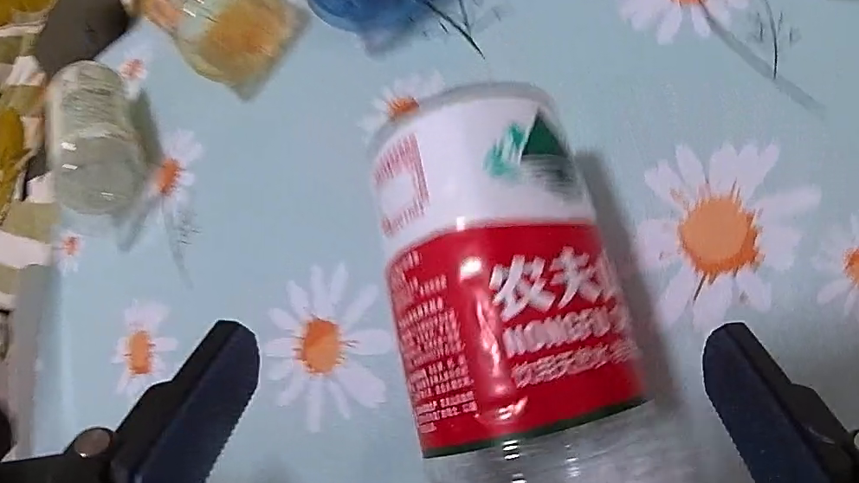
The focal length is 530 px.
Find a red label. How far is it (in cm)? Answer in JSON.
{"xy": [515, 339], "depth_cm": 11.8}
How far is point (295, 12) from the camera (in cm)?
27.1
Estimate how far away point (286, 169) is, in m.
0.237
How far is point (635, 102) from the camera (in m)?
0.184
